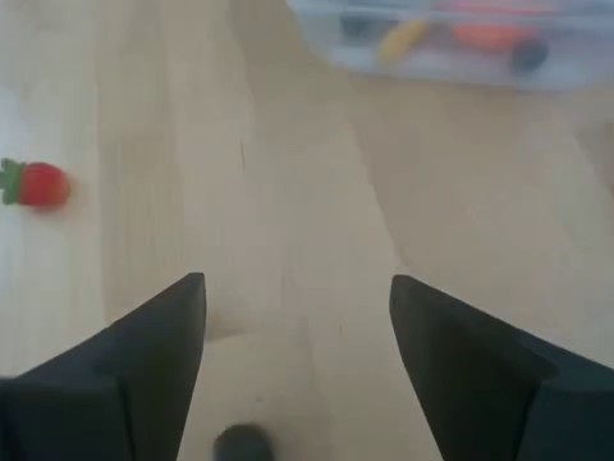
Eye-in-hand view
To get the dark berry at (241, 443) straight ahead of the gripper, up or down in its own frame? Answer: down
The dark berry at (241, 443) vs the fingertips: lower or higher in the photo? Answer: lower
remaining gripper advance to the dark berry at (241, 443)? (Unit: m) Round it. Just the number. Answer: 0.03
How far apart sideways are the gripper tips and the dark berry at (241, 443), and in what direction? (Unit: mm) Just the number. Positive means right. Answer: -21
